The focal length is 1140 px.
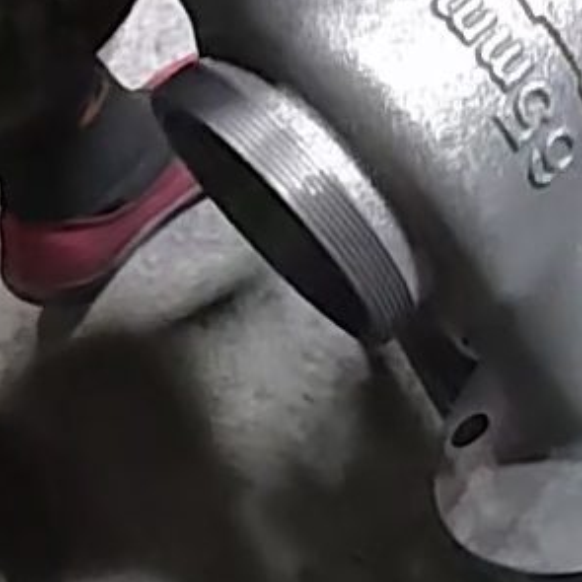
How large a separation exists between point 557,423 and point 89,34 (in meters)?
0.285

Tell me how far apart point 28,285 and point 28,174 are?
3.19 inches

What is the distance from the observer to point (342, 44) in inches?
11.50

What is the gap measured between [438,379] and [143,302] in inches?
11.56

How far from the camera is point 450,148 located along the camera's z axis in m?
0.291

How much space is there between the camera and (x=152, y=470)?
2.254 ft

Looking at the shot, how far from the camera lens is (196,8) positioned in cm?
34.0

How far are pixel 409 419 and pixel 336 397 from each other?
0.046m

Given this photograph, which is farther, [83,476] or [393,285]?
[83,476]

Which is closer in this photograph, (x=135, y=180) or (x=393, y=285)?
(x=393, y=285)

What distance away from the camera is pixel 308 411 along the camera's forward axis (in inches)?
27.40

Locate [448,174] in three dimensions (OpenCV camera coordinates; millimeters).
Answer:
(41, -30, 293)

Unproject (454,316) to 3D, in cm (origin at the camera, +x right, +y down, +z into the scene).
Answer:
(5.2, 0.8, 36.2)

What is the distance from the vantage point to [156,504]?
0.680 m

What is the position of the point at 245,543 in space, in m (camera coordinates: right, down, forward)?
(-0.026, 0.146, 0.675)

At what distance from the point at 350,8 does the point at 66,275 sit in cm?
38.1

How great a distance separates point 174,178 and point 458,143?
37.9cm

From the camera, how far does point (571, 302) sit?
33.9 cm

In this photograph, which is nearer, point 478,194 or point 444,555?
point 478,194

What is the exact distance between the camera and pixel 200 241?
0.732m

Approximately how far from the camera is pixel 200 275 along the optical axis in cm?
72.5
